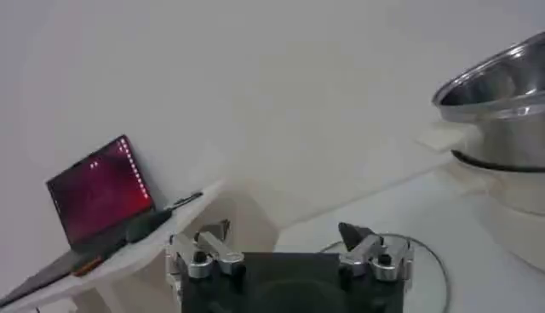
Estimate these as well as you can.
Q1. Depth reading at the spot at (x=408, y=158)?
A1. 670mm.

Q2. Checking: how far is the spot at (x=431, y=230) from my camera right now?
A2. 483mm.

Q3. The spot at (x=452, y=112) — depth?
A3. 295mm.

